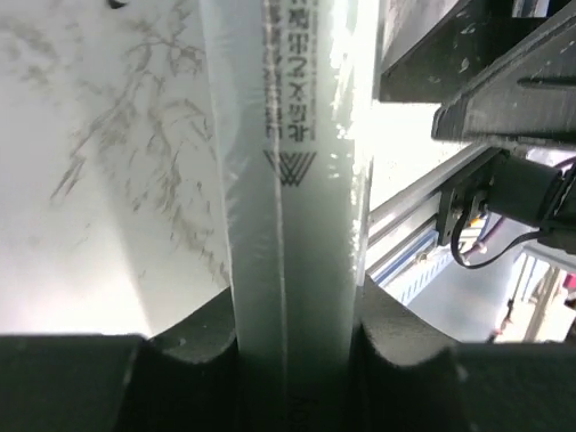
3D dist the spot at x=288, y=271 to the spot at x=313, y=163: 0.018 m
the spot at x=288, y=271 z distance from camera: 0.068 m
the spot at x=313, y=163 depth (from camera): 0.060 m
